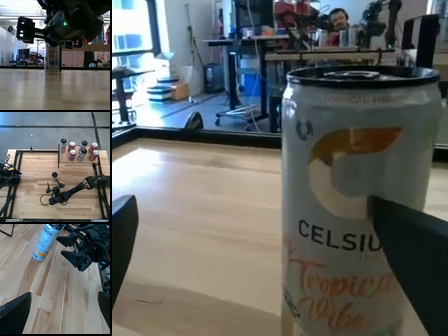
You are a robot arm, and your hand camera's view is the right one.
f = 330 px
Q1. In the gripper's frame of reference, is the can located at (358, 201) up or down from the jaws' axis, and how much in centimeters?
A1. Up 0.4 centimeters

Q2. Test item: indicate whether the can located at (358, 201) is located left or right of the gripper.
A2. Right

